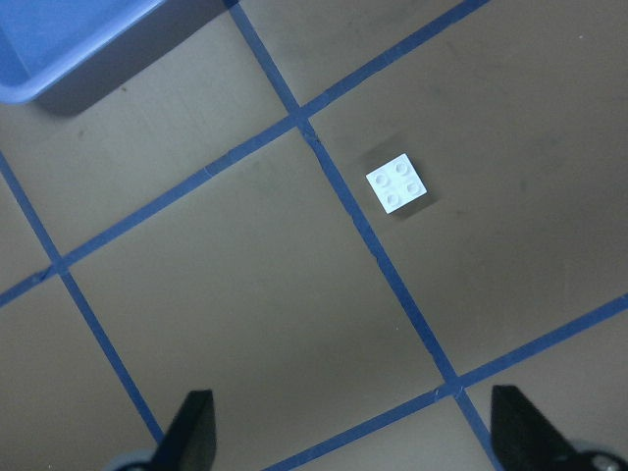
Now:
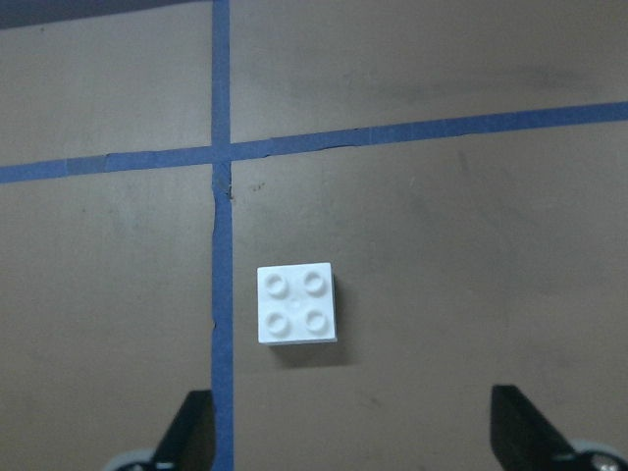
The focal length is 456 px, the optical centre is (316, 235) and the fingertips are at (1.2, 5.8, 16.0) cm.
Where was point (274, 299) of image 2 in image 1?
[384, 188]
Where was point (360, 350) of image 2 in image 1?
[440, 190]
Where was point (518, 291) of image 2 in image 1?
[515, 114]
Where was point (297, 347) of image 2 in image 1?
[407, 206]
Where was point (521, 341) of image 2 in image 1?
[527, 142]
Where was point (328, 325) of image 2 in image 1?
[420, 186]
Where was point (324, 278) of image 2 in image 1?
[406, 163]
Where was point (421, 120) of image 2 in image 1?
[413, 31]
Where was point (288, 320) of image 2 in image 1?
[398, 195]
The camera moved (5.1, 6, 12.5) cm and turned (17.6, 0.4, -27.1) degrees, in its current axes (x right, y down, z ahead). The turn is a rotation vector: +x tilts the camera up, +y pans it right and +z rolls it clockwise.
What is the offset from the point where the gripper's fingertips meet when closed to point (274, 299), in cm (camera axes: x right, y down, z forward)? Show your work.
In image 1: (384, 188)
Lens distortion: small
Without the rotation = (384, 188) rotated by (-17.6, -0.4, 27.1) degrees = (364, 361)
Parallax in x = 364 - 274 = 90 px
Pixels from centre = 364 - 316 = 48 px
Depth = (focal length · move right - pixels from centre · move ahead) / parallax = (456 · 5.1 - 48 · 12.5) / 90 = (2325.6 - 600) / 90 = 1725.6 / 90 = 19.2 cm
Right of the camera = (x - centre x) · depth / focal length = (274 - 316) · 19.2 / 456 = -1.8 cm
Down from the camera = (y - centre y) · depth / focal length = (299 - 235) · 19.2 / 456 = 2.7 cm
From the fingertips = (right, down, depth) - fingertips = (-1.8, 2.7, 19.2) - (1.2, 5.8, 16.0) = (-3.0, -3.1, 3.2) cm
Is that point where the fingertips would close? no
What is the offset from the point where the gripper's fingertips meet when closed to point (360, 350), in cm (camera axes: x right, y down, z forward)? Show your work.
In image 1: (440, 190)
Lens distortion: small
Without the rotation = (440, 190) rotated by (-17.6, -0.4, 27.1) degrees = (415, 390)
Parallax in x = 415 - 360 = 55 px
Pixels from centre = 415 - 316 = 99 px
Depth = (focal length · move right - pixels from centre · move ahead) / parallax = (456 · 5.1 - 99 · 12.5) / 55 = (2325.6 - 1237.5) / 55 = 1088.1 / 55 = 19.8 cm
Right of the camera = (x - centre x) · depth / focal length = (360 - 316) · 19.8 / 456 = 1.9 cm
Down from the camera = (y - centre y) · depth / focal length = (350 - 235) · 19.8 / 456 = 5.0 cm
From the fingertips = (right, down, depth) - fingertips = (1.9, 5.0, 19.8) - (1.2, 5.8, 16.0) = (0.7, -0.8, 3.8) cm
Is that point where the fingertips would close? no
